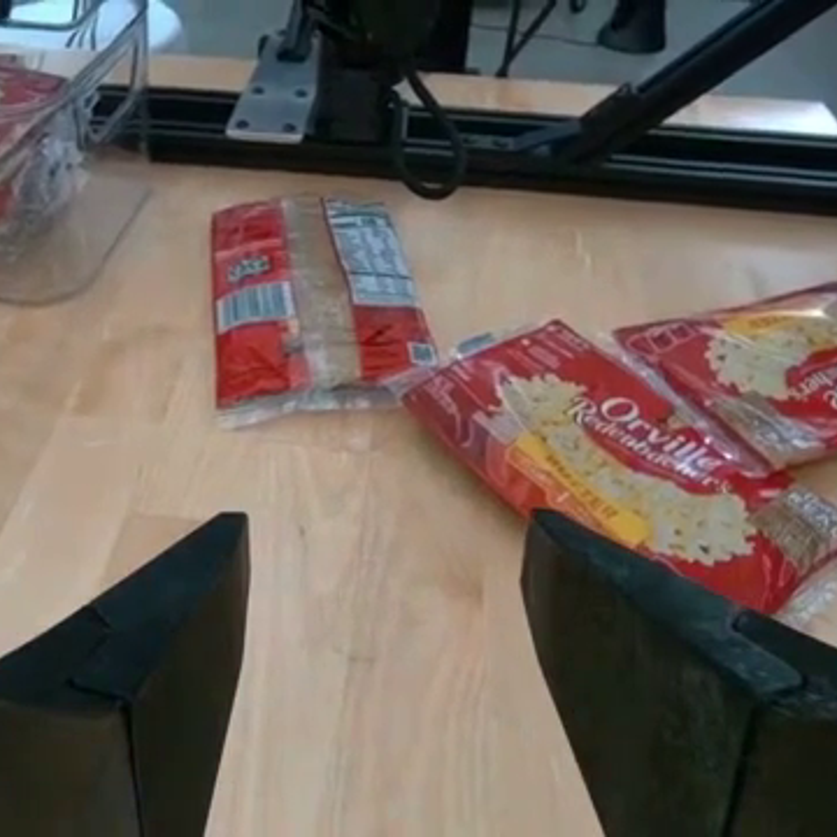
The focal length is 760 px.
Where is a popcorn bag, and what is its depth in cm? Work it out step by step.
Pixel: (584, 445)
Opposite edges: (456, 360), (819, 603)
Size in the image = sqrt((819 - 456)^2 + (603 - 360)^2) = 437 px
Physical size: about 16.7 cm
Distance from the camera = focal length * physical size / size in the image = 760 * 16.7 / 437 = 29.0 cm
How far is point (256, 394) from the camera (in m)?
0.334
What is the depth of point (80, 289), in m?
0.399
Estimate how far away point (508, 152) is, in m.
0.464
